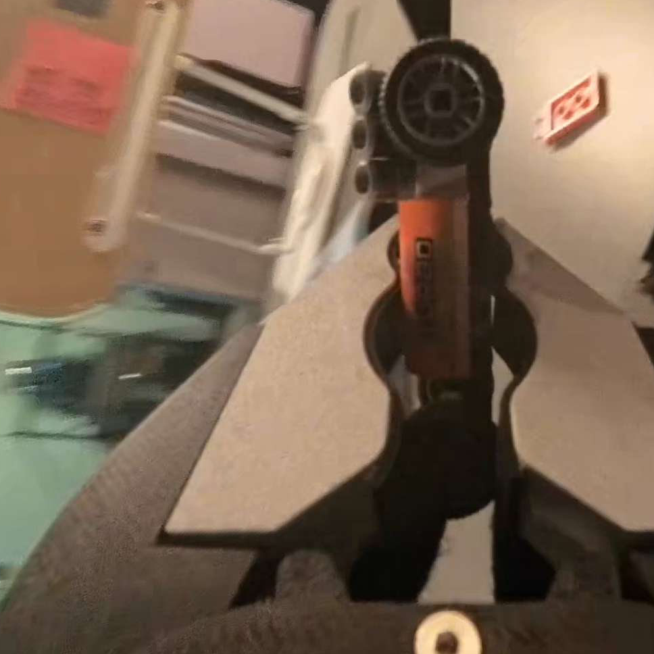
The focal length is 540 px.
- Tell me if the spot at (208, 30) is farther away than the spot at (514, 349).
- yes
- What's the depth of the spot at (443, 357) in this frame (inches)? Answer in a sentence.
- The spot at (443, 357) appears at a camera distance of 3.8 in.
- How far is the spot at (596, 196) from me, looking through this camera (inches)? Answer in a sentence.
- The spot at (596, 196) is at a depth of 6.2 in.
- The spot at (465, 388) is how far from the camera (inches)? Answer in a sentence.
- Along the camera's viewing axis, the spot at (465, 388) is 3.9 in out.
- Which is nearer to us in this shot, the spot at (55, 142) or the spot at (623, 265)? Answer in a sentence.
- From the camera's viewpoint, the closer of the spot at (55, 142) and the spot at (623, 265) is the spot at (623, 265).
- need distance the spot at (208, 30) to the spot at (443, 357)
(Unit: inches) Answer in a sentence.
- The distance of the spot at (208, 30) from the spot at (443, 357) is about 190.0 in.
- Give me the direct distance from the spot at (55, 142) to the spot at (465, 388). (Unit: inches) Answer in a sentence.
- The distance of the spot at (55, 142) from the spot at (465, 388) is about 19.1 in.
